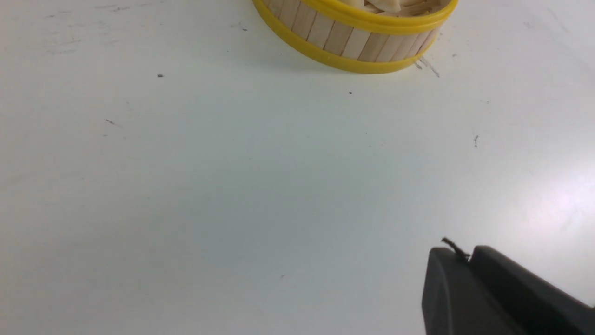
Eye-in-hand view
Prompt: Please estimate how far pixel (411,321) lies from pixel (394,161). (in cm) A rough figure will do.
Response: ~14 centimetres

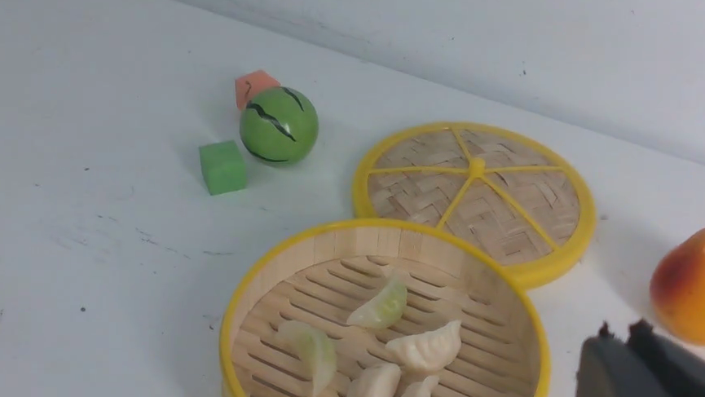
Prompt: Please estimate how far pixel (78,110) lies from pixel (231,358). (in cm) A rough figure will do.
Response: ~40 centimetres

